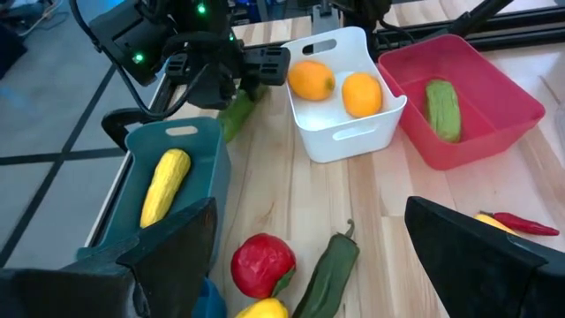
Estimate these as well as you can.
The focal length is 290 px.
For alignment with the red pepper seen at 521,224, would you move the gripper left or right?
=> right
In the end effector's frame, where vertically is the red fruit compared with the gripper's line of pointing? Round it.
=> 13 centimetres down
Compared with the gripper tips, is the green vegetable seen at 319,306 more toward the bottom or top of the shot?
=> bottom
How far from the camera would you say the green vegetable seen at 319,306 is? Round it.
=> roughly 28 centimetres
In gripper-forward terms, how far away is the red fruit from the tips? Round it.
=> roughly 14 centimetres
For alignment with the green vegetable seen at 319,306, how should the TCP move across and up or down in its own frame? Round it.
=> 2 centimetres right; 17 centimetres down
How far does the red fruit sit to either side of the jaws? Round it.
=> 3 centimetres left
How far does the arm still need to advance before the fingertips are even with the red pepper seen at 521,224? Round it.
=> roughly 17 centimetres
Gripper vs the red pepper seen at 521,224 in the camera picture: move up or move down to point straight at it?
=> down
